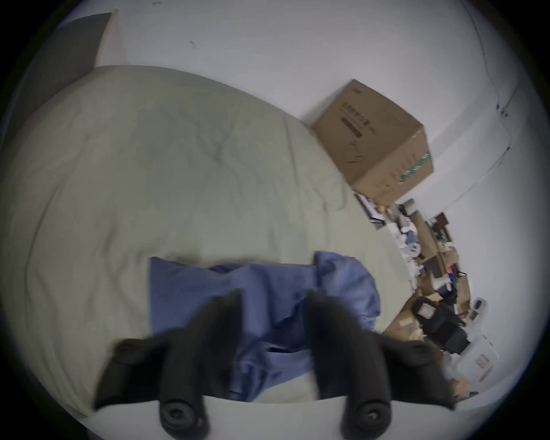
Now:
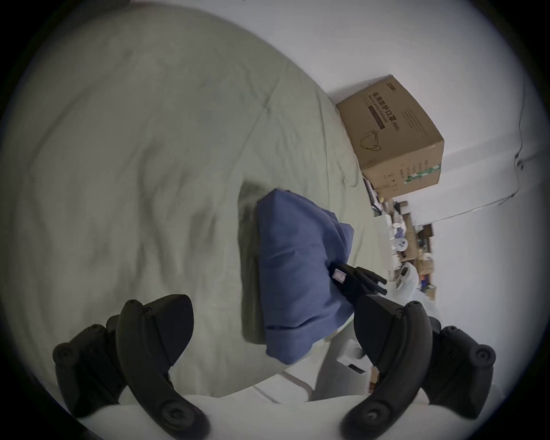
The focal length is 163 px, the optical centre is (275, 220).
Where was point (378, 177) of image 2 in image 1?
[370, 187]
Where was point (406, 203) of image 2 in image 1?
[411, 201]
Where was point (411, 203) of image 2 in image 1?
[416, 200]
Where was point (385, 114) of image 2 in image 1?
[359, 121]
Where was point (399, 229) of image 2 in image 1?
[408, 232]
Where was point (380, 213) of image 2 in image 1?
[383, 223]
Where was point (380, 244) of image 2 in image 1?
[389, 257]
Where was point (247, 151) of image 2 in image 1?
[195, 214]
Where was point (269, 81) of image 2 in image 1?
[224, 128]
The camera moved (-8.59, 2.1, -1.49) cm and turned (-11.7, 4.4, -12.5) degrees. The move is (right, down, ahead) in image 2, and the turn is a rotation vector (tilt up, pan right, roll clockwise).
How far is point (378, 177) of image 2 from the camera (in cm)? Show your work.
Same point in image 1: (370, 187)
Lens distortion: too large to triangulate
Estimated depth ≈ 79.4 cm
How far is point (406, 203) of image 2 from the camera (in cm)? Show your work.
Same point in image 1: (411, 201)
Lens distortion: too large to triangulate
Estimated depth ≈ 222.7 cm
